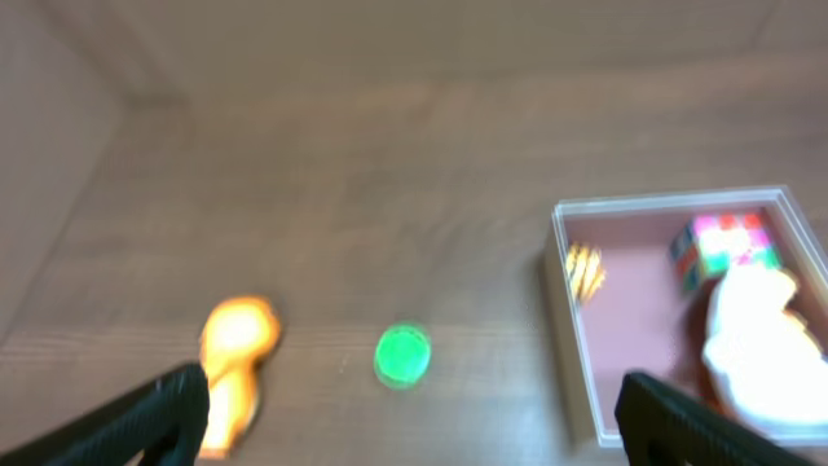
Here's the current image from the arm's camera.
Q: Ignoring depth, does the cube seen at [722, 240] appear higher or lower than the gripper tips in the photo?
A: higher
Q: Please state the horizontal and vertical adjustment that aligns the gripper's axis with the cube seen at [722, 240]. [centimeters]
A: 27.8 to the right, 9.8 down
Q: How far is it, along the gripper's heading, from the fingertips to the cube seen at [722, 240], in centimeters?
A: 26.5
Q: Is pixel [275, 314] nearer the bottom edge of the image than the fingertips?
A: no
